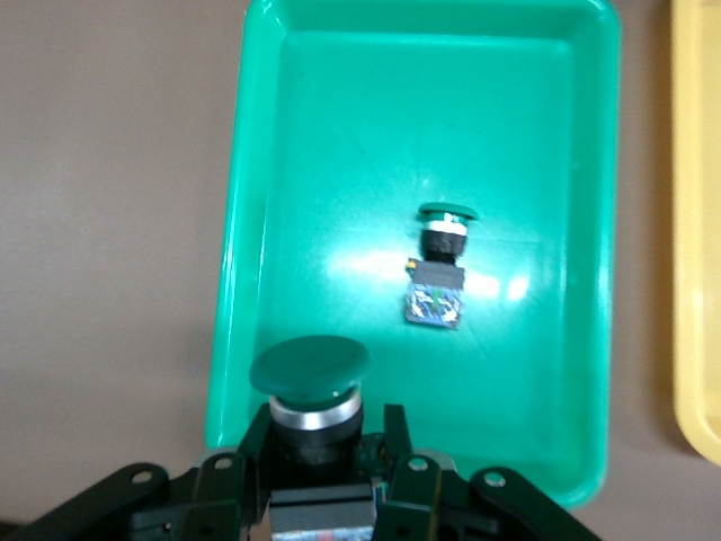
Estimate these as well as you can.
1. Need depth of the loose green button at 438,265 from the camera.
274 millimeters.
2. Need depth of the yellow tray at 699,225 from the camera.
266 millimeters.
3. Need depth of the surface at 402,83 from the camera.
315 millimeters.
